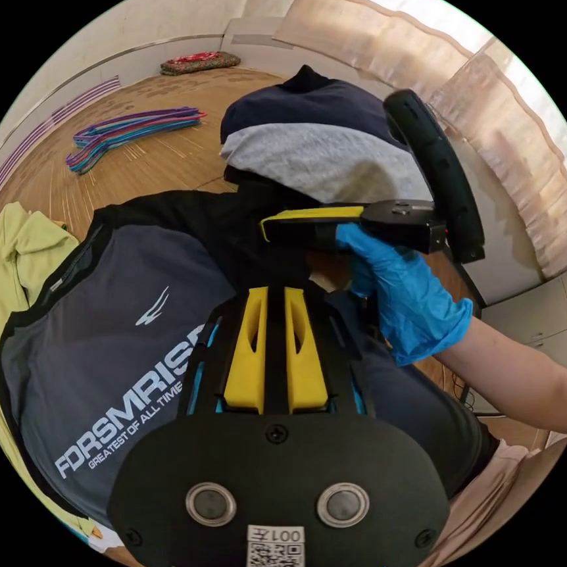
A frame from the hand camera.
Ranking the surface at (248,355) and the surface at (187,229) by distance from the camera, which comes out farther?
That's the surface at (187,229).
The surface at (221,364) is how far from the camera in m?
0.071 m from the camera.
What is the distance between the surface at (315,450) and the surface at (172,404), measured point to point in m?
~0.151 m
